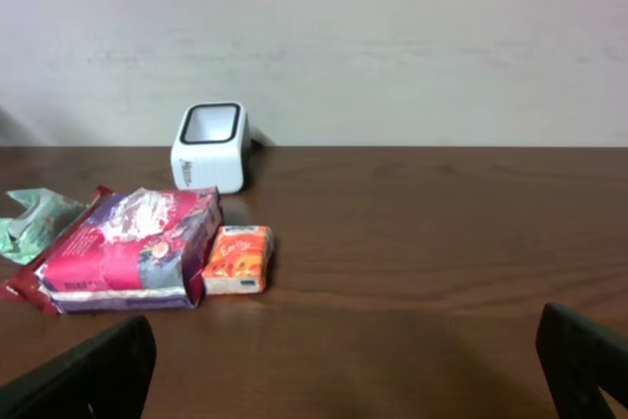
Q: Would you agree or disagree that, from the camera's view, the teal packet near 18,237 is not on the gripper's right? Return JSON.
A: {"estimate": "agree"}
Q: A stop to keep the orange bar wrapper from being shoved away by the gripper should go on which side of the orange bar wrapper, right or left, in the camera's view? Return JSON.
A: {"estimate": "left"}
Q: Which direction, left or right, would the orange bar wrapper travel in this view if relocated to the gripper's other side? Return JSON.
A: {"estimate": "right"}
